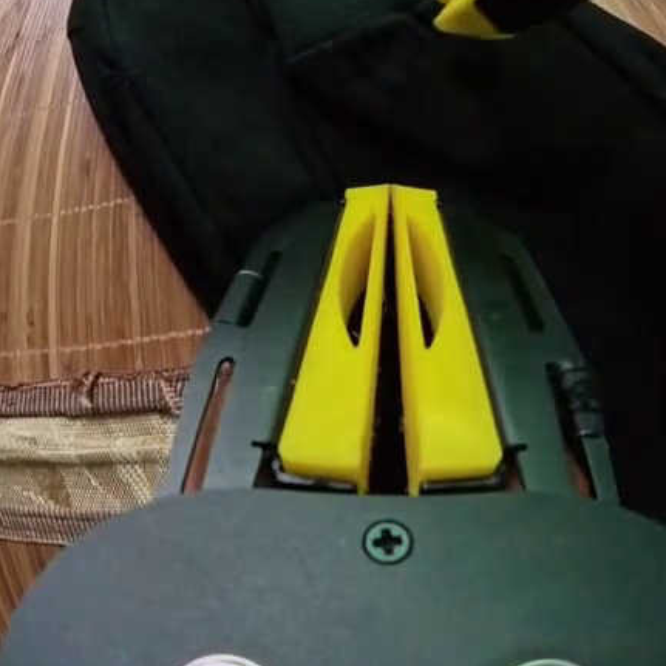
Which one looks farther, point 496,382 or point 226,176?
point 226,176

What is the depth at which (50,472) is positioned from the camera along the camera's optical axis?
7.33 inches

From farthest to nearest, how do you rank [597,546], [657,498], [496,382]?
[657,498], [496,382], [597,546]

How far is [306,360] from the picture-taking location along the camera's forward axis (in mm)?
82

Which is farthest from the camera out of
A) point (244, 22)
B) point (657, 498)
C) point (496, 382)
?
point (244, 22)

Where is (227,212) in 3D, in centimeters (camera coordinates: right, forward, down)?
(-4.6, 18.0, -5.0)

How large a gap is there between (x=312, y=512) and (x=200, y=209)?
152 mm

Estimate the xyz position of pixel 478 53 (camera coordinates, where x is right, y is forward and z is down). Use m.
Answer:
(0.076, 0.187, -0.144)

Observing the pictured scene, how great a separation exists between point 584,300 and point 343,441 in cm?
15.5

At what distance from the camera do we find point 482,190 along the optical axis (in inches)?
7.36

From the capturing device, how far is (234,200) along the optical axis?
181 millimetres

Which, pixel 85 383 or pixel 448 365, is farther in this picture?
pixel 85 383

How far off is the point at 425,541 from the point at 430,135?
0.181m

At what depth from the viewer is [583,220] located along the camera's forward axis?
18.0cm

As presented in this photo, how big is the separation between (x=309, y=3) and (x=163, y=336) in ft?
0.618

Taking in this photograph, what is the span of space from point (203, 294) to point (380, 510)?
157 millimetres

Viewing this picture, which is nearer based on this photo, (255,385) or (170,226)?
(255,385)

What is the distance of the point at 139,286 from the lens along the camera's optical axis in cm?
20.1

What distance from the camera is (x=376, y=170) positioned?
18.8cm

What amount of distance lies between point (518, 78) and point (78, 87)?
0.264 metres

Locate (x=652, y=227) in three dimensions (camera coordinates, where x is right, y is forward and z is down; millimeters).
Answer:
(159, 176, -43)

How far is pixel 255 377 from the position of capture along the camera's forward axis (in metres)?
0.080

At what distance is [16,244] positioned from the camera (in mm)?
202
